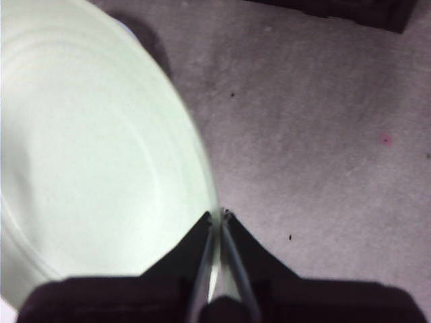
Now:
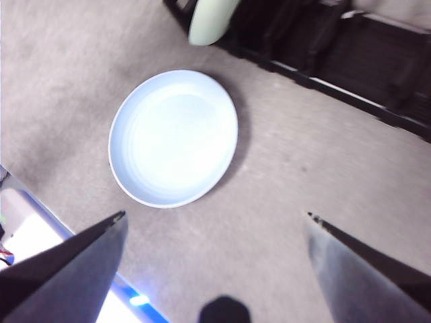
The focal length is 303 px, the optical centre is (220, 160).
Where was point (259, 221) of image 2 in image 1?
hidden
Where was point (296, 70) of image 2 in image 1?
out of view
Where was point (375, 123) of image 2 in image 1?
[297, 19]
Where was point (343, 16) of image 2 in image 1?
out of view
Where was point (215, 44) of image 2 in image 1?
out of view
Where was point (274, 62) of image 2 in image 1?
out of view
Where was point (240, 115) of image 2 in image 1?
[156, 51]
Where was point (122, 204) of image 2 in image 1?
hidden
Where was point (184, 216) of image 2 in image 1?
hidden
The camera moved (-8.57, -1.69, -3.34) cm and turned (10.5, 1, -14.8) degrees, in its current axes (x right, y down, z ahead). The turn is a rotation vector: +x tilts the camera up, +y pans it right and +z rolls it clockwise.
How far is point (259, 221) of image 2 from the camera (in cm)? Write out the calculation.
In image 1: hidden, so can't triangulate
Depth by eye ≈ 38.2 cm
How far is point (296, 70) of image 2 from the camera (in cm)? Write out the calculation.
In image 1: out of view, so can't triangulate
Depth by eye ≈ 38.8 cm
